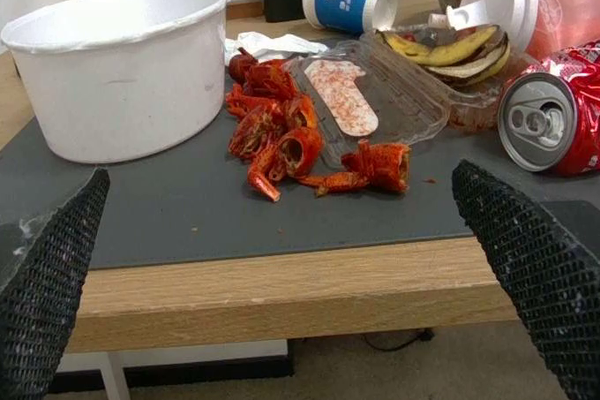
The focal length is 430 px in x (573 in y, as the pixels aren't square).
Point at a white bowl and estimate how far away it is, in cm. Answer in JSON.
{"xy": [124, 67], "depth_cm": 33.2}
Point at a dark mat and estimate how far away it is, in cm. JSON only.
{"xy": [194, 217], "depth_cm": 30.0}
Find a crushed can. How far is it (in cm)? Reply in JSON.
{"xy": [590, 109], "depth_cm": 26.8}
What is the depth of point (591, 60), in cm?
30.5
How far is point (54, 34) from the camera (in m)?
0.45
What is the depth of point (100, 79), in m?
0.33
